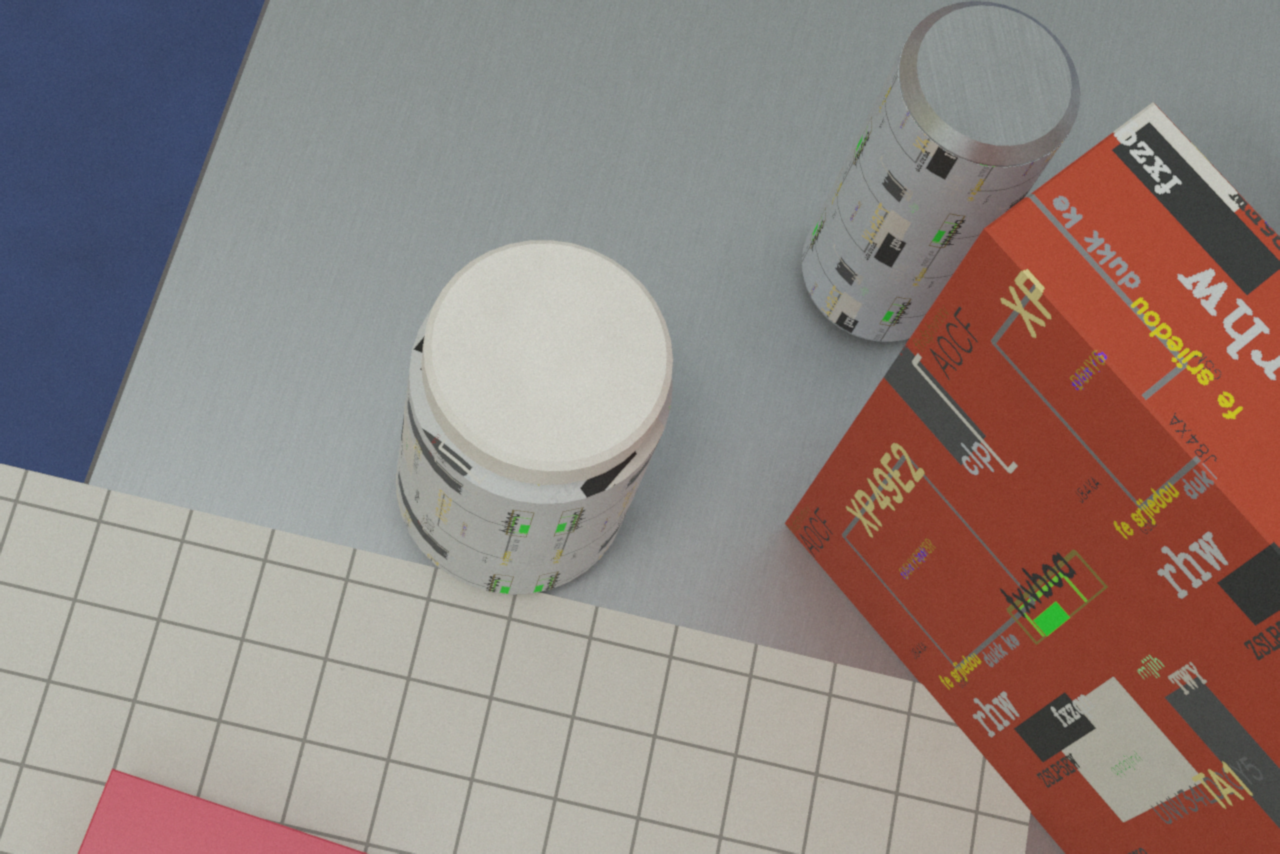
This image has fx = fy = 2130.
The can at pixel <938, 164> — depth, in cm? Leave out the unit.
60.0

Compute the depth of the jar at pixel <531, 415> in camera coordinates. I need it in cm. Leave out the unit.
56.2

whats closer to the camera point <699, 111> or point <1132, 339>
point <1132, 339>

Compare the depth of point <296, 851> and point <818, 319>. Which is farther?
point <818, 319>

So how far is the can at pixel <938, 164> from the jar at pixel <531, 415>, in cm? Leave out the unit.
13.9

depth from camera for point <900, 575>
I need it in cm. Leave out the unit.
63.5

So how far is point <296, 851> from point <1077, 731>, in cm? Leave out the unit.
22.3

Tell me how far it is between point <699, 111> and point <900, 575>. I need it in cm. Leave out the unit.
19.1

